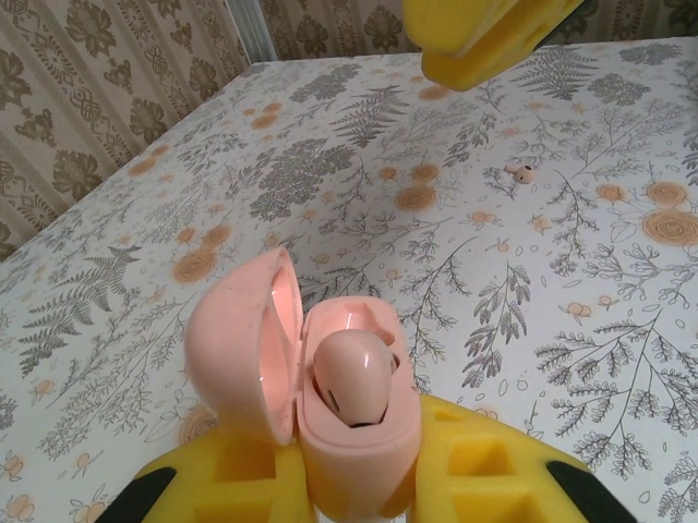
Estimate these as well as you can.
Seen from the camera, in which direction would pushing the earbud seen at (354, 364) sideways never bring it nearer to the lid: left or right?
right
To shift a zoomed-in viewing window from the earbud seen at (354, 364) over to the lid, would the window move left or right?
left
